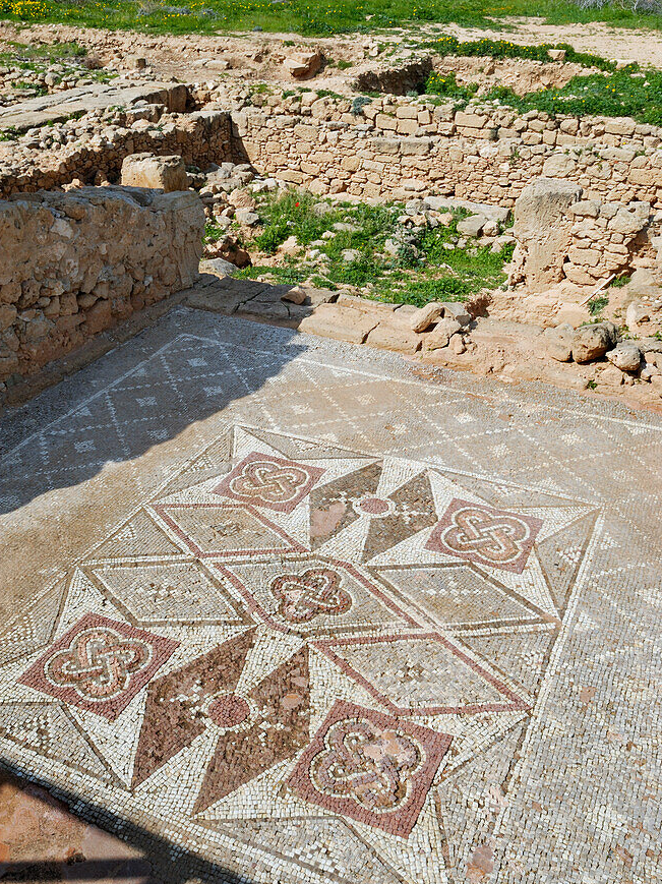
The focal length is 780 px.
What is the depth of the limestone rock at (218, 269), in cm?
825.8
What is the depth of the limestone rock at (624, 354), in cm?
545.7
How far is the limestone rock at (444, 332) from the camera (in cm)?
603.1
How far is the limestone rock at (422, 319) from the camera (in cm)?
628.9
